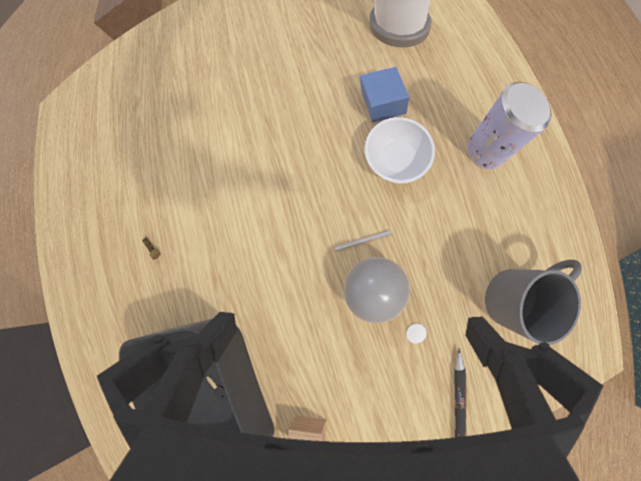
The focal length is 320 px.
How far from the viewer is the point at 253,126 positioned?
1.366ft

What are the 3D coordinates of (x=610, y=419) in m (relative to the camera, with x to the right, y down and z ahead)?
(1.329, 0.849, 0.892)

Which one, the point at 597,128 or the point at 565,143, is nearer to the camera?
the point at 565,143

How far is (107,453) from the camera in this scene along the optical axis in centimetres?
43.6

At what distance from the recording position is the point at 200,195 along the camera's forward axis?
423 mm

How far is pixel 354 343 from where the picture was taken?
14.71 inches

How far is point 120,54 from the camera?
487 mm

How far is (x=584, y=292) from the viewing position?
1.058 feet

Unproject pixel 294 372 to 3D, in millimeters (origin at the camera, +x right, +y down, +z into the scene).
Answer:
(-34, 166, 384)

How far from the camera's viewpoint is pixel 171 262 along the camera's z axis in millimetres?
425

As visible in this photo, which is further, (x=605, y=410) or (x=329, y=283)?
(x=605, y=410)

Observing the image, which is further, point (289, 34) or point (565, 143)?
point (289, 34)

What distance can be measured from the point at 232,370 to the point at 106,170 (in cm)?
39.5

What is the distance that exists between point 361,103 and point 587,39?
1693mm

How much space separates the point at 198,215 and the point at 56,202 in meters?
0.365

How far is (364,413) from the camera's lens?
36.5cm

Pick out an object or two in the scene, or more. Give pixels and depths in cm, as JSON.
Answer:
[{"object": "ball", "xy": [377, 290], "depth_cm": 30.3}, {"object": "bowl", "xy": [400, 150], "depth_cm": 37.5}, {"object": "coin", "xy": [416, 333], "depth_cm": 35.9}, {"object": "block", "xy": [307, 428], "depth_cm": 34.5}, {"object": "mug", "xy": [541, 303], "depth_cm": 31.5}, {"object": "marker", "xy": [460, 397], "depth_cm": 33.2}]

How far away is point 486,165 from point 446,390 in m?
0.281
